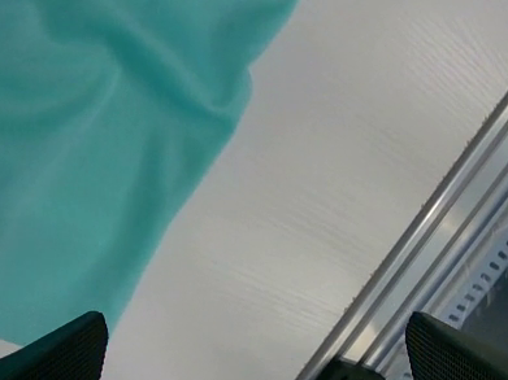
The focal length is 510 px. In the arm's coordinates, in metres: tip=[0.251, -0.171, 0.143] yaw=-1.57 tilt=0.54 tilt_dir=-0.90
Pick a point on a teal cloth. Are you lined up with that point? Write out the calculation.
Teal cloth: pixel (47, 96)
Where the gripper would land: (143, 171)
Offset right in the image ~ -0.037 m
Offset up in the image ~ 0.040 m
Image right, in the arm's axes = (cos(yaw), sin(yaw)) = (cos(-1.57), sin(-1.57)) = (0.001, -1.000)
Image up, in the arm's axes = (-sin(yaw), cos(yaw)) = (1.000, 0.001)
Move = offset right * image right + offset up * image up = -0.037 * (0.001, -1.000) + 0.040 * (1.000, 0.001) = (0.040, 0.037) m
Goal = tip + move = (0.251, -0.171) + (0.040, 0.037) = (0.291, -0.134) m
Length of the move = sqrt(0.040**2 + 0.037**2) = 0.054 m
Lined up (within 0.02 m)? 0.054 >= 0.02, so no
